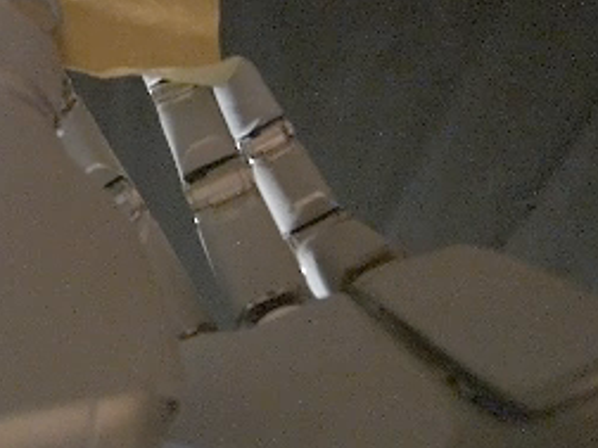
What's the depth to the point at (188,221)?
About 71.0 cm
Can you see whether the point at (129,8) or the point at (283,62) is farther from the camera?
The point at (283,62)
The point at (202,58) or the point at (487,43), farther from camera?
The point at (487,43)
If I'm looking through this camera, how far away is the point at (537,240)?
About 49.6 cm
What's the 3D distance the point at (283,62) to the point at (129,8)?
About 45.9 cm
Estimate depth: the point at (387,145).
About 54.1 cm
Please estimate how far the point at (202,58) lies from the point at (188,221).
About 58.3 cm
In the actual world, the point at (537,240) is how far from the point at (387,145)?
About 13.2 cm
